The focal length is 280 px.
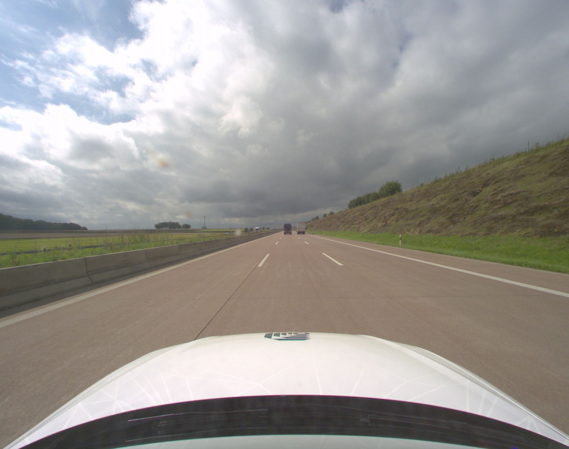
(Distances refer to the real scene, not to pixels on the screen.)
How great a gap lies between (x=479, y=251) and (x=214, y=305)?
687 inches

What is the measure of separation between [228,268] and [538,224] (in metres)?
18.6

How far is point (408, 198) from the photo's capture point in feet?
169

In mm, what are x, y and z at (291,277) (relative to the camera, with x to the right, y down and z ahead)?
(190, 1679, 8742)

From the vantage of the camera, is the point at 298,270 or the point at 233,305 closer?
the point at 233,305

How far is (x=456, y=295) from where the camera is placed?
6.20 meters

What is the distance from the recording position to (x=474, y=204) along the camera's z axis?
26.6m

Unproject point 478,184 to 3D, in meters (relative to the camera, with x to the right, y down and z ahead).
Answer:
(22.01, -4.49, 31.60)

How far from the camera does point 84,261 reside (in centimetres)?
801

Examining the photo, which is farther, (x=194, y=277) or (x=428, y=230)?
(x=428, y=230)

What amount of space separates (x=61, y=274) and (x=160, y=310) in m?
3.99

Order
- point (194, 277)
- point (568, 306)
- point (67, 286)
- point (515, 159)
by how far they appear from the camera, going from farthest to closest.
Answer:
point (515, 159)
point (194, 277)
point (67, 286)
point (568, 306)

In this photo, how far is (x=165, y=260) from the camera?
1311 cm

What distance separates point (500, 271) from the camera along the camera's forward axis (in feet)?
30.8

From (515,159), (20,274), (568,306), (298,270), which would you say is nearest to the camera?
(568,306)

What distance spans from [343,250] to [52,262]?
15743 millimetres

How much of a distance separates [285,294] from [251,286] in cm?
131

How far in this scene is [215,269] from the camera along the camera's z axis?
10995 mm

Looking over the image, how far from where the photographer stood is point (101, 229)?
11656 mm

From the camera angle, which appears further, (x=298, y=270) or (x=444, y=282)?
(x=298, y=270)

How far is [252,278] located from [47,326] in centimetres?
499

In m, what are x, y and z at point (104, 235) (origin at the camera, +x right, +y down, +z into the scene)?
(-7.71, 0.46, 11.69)

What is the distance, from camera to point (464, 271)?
9.52m
